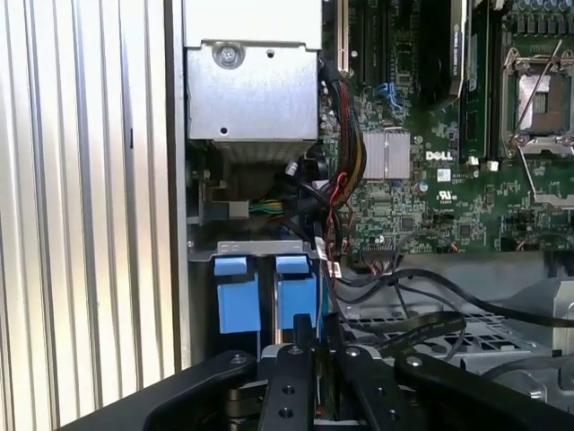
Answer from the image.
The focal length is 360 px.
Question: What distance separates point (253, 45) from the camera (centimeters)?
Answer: ~16.9 centimeters

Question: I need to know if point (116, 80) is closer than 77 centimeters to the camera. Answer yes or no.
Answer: Yes

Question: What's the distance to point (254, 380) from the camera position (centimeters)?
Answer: ~10.1 centimeters

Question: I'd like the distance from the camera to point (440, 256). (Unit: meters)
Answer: ~0.352 meters

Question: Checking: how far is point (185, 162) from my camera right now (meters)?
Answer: ~0.165 meters

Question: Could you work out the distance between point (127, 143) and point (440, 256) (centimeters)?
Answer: ~31.7 centimeters

